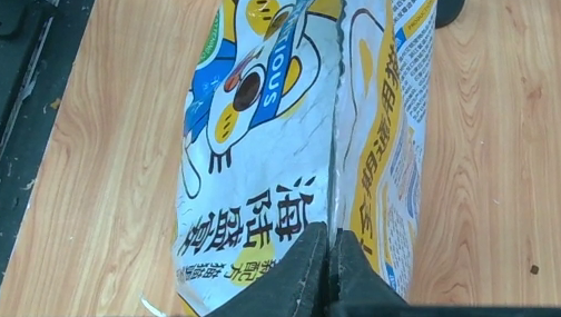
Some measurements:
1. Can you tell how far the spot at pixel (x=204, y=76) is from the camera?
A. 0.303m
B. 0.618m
A.
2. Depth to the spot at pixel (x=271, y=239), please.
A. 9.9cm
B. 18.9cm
B.
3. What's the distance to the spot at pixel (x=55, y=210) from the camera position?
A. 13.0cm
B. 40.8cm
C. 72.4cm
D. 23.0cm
B.
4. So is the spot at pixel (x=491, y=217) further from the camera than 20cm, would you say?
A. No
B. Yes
B.
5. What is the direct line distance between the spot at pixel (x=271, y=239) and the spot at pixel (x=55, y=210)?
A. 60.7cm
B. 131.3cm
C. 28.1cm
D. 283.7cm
C.
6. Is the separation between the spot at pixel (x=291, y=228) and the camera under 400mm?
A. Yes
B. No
A.
